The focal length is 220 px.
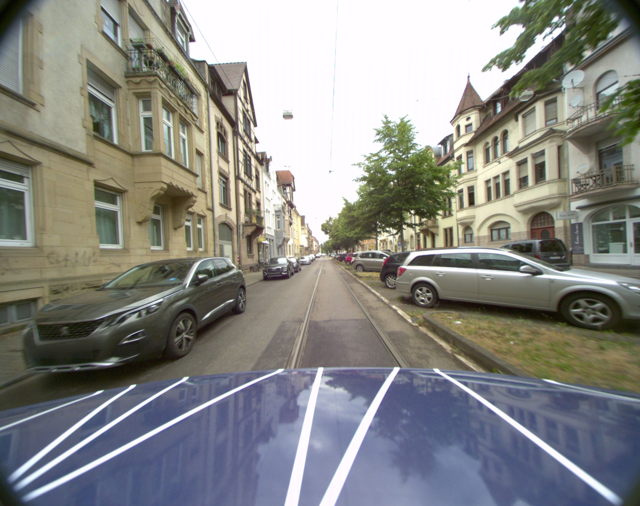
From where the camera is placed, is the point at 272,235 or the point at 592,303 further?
the point at 272,235

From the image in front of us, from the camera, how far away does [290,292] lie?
9.99 metres

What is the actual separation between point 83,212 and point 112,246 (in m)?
1.77

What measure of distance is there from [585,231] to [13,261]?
77.0 ft

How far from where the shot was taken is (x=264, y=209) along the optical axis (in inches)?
1023

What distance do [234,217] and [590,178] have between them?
21317 mm

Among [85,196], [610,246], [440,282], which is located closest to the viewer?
[440,282]

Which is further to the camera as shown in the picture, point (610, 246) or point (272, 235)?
point (272, 235)

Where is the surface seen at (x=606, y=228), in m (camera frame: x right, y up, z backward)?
(16.72, 1.56, -13.19)

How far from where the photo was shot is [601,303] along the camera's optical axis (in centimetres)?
383

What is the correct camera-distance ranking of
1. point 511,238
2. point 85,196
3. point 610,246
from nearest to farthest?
1. point 85,196
2. point 610,246
3. point 511,238

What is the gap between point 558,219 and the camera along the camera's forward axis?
13.2 m

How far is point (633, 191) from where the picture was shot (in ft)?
35.3

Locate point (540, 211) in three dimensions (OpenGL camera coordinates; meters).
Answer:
(15.09, 3.04, -15.51)

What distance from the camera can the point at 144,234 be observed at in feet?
28.2

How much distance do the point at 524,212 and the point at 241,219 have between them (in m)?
21.3

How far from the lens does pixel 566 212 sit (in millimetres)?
13139

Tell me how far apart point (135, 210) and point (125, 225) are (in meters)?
0.64

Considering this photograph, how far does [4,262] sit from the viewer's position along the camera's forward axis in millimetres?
4839

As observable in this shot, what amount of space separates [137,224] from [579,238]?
22367 mm

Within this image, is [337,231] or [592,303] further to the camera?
[337,231]

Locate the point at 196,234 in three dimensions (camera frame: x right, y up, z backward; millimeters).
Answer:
(-6750, 1119, -12128)

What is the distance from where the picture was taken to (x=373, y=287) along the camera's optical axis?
9.96 metres
